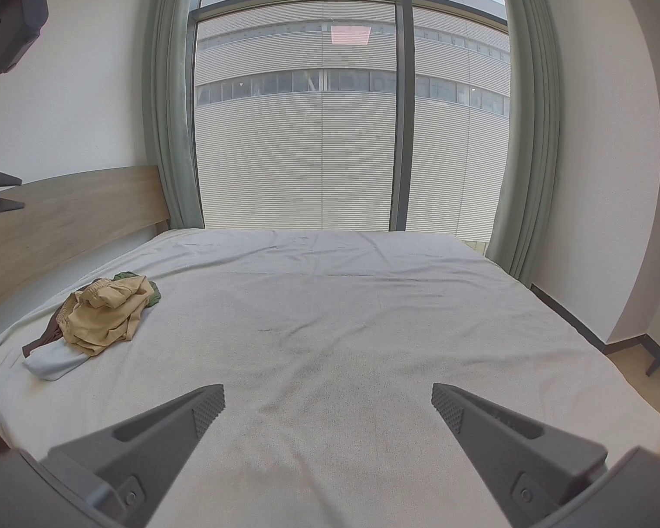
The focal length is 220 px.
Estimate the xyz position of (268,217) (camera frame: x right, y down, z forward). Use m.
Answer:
(-0.435, -0.333, 1.548)

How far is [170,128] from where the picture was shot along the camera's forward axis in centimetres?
112.5

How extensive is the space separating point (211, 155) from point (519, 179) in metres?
2.070

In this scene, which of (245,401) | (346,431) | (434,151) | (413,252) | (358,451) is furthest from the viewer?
(434,151)

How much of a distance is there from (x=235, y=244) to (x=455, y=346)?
1.068m

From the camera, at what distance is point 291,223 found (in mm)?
1564

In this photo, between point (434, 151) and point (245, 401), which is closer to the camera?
point (245, 401)

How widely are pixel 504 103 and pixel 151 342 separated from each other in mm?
2143

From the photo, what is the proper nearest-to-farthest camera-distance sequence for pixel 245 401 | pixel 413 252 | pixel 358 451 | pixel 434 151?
1. pixel 358 451
2. pixel 245 401
3. pixel 413 252
4. pixel 434 151

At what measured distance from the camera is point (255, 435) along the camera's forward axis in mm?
273

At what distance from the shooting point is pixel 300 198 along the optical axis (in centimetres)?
150.6

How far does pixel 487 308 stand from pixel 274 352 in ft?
1.997

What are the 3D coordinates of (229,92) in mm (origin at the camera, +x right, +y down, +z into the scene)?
(-681, -1178, 1238)

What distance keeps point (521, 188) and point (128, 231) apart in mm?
2434

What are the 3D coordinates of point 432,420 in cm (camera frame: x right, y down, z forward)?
(16.1, 24.1, 28.5)

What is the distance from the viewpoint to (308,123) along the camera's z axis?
1327 mm

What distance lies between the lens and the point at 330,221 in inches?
61.22

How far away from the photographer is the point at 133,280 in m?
0.521

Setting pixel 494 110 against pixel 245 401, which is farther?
pixel 494 110

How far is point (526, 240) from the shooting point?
1.240 meters

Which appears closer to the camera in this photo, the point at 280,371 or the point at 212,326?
the point at 280,371

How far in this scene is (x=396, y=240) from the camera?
120.0 cm

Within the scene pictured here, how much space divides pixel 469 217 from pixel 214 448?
170.5cm
